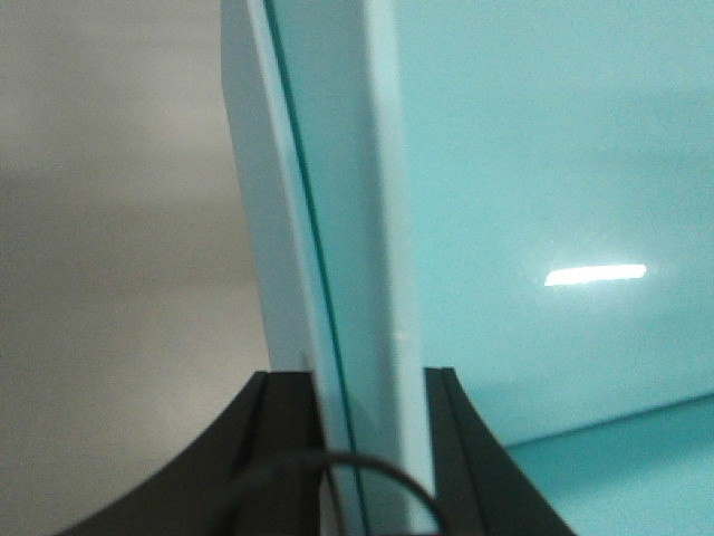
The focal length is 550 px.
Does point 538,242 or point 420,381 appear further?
point 538,242

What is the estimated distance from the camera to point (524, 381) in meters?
0.192

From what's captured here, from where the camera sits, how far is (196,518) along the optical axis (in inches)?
2.52

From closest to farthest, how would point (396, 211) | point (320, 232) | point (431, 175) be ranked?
point (396, 211), point (320, 232), point (431, 175)

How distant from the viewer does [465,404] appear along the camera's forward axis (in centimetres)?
9.1

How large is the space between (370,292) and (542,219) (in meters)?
0.130

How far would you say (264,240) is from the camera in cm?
15.5

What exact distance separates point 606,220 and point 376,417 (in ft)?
0.523

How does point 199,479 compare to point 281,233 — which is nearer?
point 199,479

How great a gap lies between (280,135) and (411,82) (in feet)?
0.256

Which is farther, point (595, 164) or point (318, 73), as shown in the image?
point (595, 164)

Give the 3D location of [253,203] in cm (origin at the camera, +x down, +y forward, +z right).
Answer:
(-1.3, 17.8, -2.9)

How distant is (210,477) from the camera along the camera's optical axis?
71mm

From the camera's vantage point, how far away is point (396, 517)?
0.074 meters

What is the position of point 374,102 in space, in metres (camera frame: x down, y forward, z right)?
(-0.018, 0.069, 0.004)

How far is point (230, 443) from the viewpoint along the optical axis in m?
0.079

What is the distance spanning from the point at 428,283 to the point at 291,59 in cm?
9.6

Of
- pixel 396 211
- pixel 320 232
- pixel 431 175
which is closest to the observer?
pixel 396 211

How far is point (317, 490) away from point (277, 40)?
0.078 metres

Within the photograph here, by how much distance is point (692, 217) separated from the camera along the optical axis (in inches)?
8.72

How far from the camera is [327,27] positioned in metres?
0.082

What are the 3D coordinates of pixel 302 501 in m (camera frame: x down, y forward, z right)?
(0.033, 0.072, -0.005)

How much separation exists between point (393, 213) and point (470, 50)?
4.89 inches
